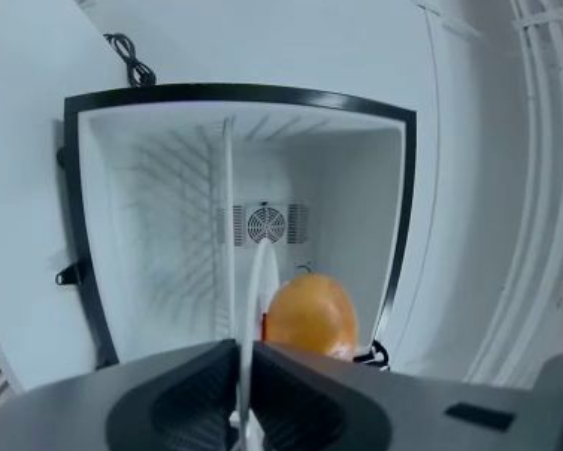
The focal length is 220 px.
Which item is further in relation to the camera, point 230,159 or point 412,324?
point 412,324

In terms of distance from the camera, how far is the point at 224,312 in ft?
1.42

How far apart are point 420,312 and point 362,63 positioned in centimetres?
131.7

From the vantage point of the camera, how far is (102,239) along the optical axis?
228 millimetres

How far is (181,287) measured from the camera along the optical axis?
458 mm

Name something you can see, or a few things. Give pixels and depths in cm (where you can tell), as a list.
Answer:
- plate (256, 282)
- bun (309, 315): 13.1 cm

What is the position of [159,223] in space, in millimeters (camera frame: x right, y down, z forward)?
(-247, -6, 414)

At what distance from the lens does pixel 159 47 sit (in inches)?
16.32

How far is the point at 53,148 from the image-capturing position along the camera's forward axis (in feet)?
0.59

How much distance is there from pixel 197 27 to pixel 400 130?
0.54 meters

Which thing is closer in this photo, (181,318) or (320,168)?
(181,318)

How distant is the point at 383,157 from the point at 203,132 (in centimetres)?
27.4

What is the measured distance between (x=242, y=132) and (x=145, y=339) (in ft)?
1.27

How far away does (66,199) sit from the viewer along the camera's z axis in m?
0.21

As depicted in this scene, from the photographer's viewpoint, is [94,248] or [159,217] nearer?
[94,248]

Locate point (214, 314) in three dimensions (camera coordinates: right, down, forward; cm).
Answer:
(-13.5, 18.4, 42.9)

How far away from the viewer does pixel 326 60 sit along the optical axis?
56.6 cm

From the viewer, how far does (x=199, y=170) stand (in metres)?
0.42
